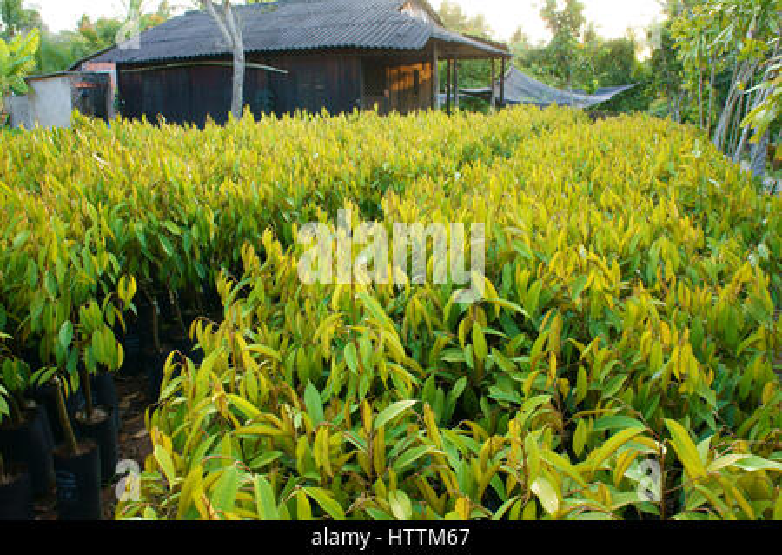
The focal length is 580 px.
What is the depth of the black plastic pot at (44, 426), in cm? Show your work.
Endpoints: (38, 403), (51, 450)
Physical size: about 25.2 cm
Size in pixels = sqrt((51 - 38)^2 + (450 - 403)^2) = 49 px
Distance from the camera = focal length * physical size / size in pixels = 580 * 25.2 / 49 = 298.3 cm
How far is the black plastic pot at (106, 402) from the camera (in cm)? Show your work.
Endpoints: (105, 372), (117, 432)
Physical size: about 36.5 cm
Size in pixels = sqrt((117 - 105)^2 + (432 - 372)^2) = 61 px
Distance from the camera = focal length * physical size / size in pixels = 580 * 36.5 / 61 = 347.0 cm
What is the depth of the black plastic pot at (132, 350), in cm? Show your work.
Endpoints: (133, 325), (131, 375)
Physical size: about 37.9 cm
Size in pixels = sqrt((133 - 131)^2 + (375 - 325)^2) = 50 px
Distance from the camera = focal length * physical size / size in pixels = 580 * 37.9 / 50 = 439.6 cm
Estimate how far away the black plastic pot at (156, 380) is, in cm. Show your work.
Endpoints: (159, 352), (151, 402)
Physical size: about 35.3 cm
Size in pixels = sqrt((159 - 151)^2 + (402 - 352)^2) = 51 px
Distance from the camera = focal length * physical size / size in pixels = 580 * 35.3 / 51 = 401.5 cm
